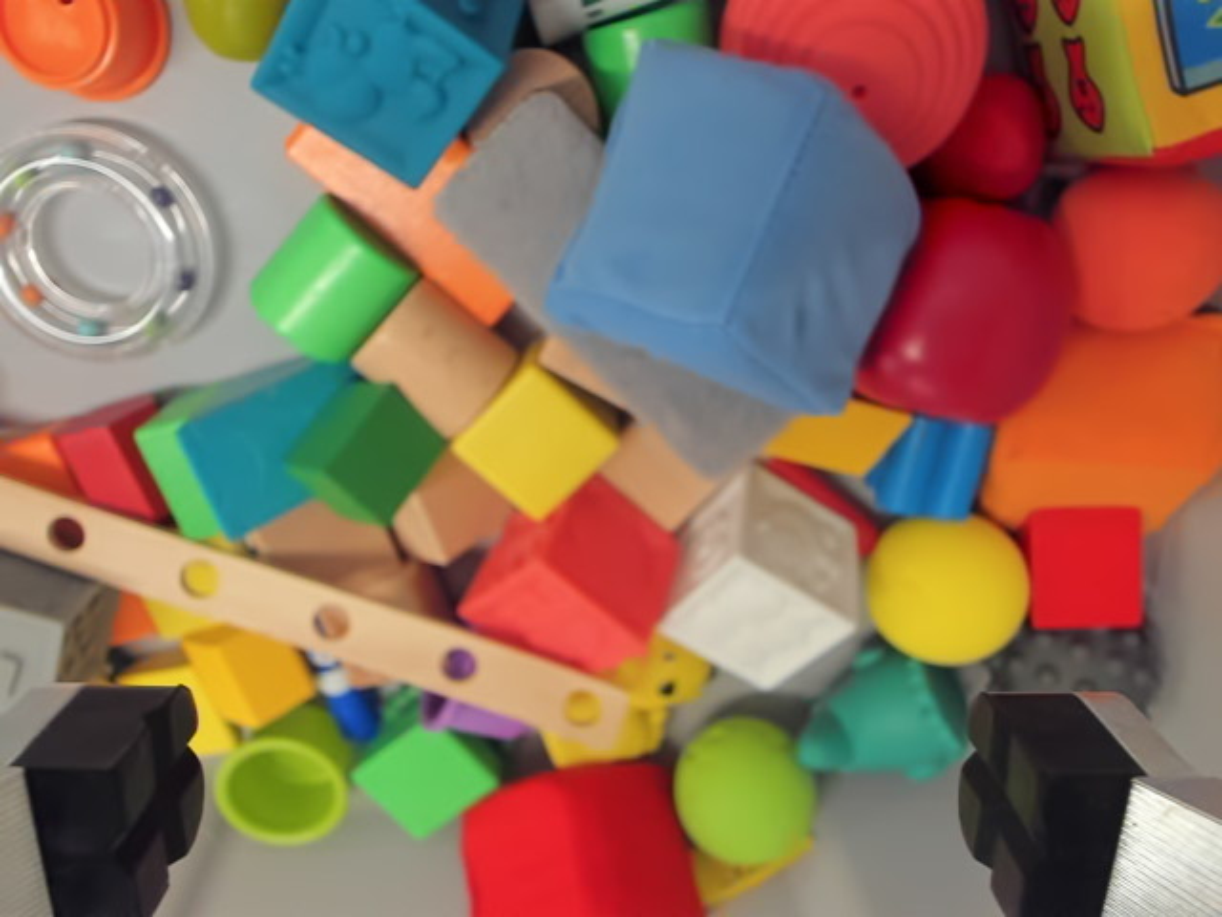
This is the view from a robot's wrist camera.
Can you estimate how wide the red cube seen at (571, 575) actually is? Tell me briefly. Somewhere near 0.07 m.
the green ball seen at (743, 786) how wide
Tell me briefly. Approximately 0.05 m.
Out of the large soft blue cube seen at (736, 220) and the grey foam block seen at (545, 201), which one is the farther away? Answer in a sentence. The grey foam block is deeper.
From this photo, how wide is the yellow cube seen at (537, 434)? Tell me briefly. About 0.04 m, judging by the image.
